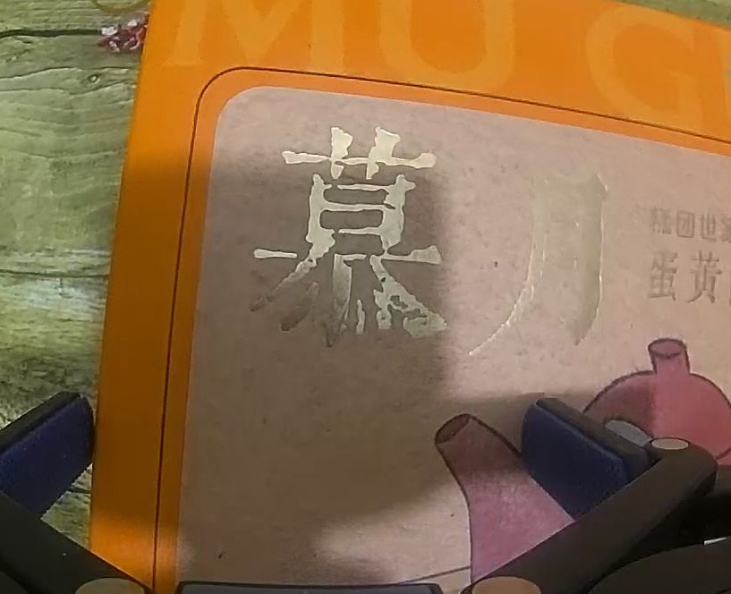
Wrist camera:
### Find the distance between pixel (467, 302) and the camera.
154 millimeters

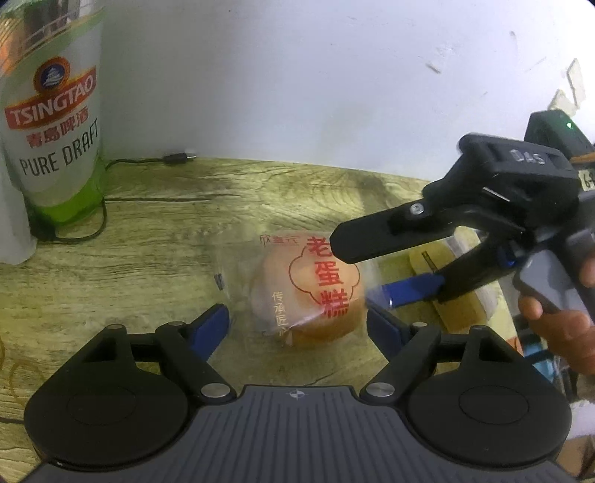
### Find the distance between pixel (171, 351) and the camera.
76 millimeters

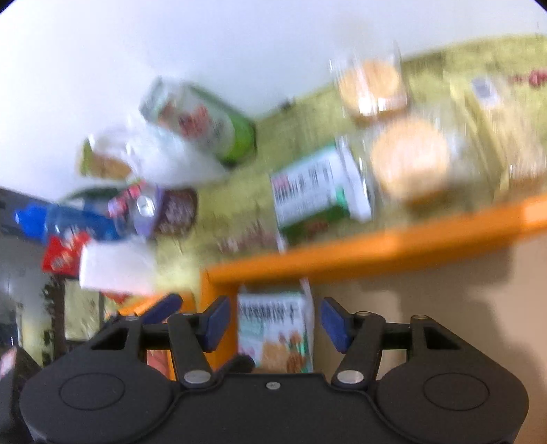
### Find the distance between pixel (359, 219) and the camera.
245 millimeters

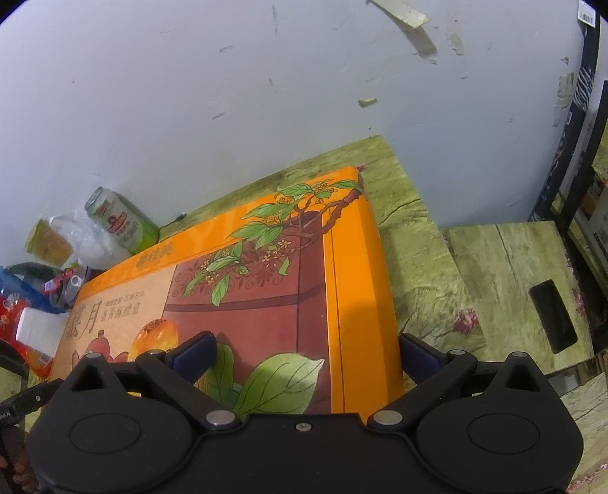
### Find the distance between pixel (84, 151) and the camera.
365 millimeters

